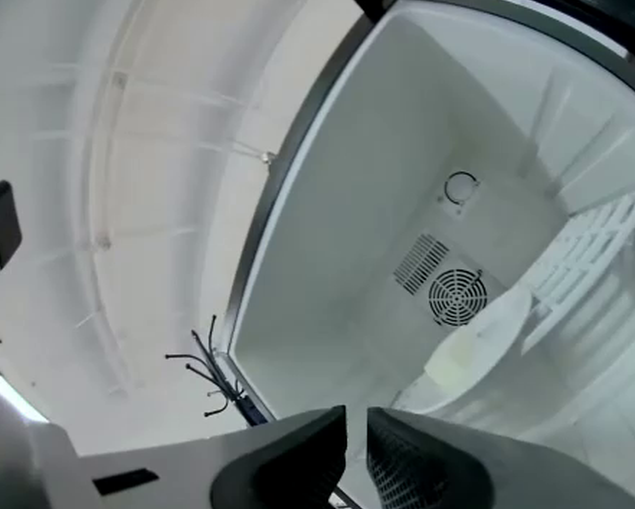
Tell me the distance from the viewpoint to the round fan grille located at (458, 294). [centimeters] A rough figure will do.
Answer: Approximately 26cm.
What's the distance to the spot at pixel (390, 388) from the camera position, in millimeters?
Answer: Approximately 296mm.
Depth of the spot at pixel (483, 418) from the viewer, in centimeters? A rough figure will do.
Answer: Approximately 20cm.
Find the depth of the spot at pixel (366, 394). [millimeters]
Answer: Approximately 278mm.
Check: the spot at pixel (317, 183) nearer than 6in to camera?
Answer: No.
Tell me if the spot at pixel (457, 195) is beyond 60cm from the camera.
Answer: No.
